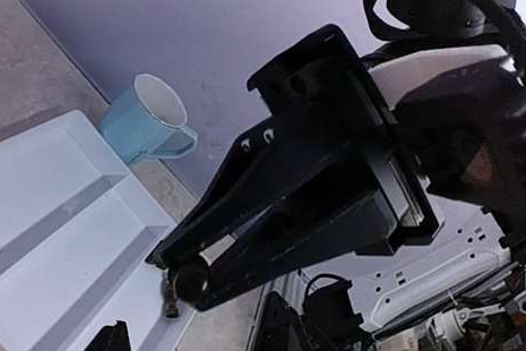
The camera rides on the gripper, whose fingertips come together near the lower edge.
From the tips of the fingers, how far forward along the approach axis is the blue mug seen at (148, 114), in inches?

about 13.7 in

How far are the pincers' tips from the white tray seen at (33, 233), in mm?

about 317 mm

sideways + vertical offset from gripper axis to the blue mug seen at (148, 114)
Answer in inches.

left by 2.4 in / down by 3.0 in

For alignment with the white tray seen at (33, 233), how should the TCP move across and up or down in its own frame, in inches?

left by 6.6 in / down by 5.9 in

